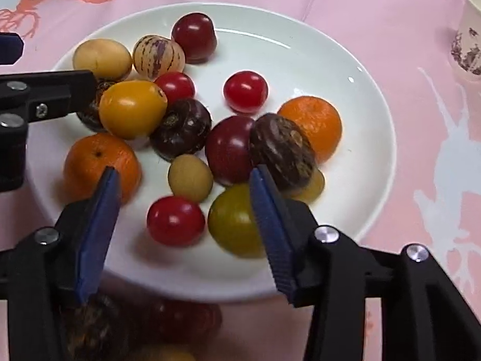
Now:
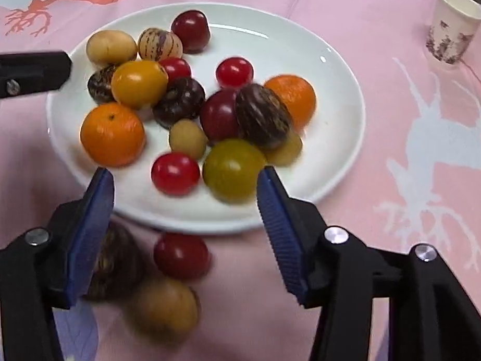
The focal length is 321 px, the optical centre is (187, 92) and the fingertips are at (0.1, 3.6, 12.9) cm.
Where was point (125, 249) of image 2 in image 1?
[115, 324]
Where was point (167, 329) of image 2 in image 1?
out of view
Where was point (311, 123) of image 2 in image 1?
[335, 154]
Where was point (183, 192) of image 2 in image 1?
[184, 244]
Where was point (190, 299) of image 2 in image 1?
out of view
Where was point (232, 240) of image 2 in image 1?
[238, 307]
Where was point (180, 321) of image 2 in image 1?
out of view
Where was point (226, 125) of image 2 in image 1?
[237, 161]
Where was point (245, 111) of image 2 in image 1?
[261, 153]
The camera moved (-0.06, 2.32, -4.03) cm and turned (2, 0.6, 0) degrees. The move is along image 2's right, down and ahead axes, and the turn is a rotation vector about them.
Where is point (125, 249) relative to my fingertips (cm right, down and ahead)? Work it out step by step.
Match in image 1: (115, 324)
Lens distortion: too large to triangulate
Depth by eye ~ 14.3 cm
Right of the camera ~ -3.1 cm
Down from the camera ~ 7.7 cm
From the fingertips = (right, down, depth) - fingertips = (-3.1, 7.7, 14.3) - (0.1, 3.6, 12.9) = (-3.2, 4.1, 1.4) cm
Between the fingers? no
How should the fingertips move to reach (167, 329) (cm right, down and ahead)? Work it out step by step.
Match in image 1: out of view, so can't triangulate
Depth by eye ~ 13.0 cm
Right of the camera ~ -1.0 cm
Down from the camera ~ 12.0 cm
From the fingertips = (right, down, depth) - fingertips = (-1.0, 12.0, 13.0) - (0.1, 3.6, 12.9) = (-1.1, 8.4, 0.1) cm
Between the fingers? no
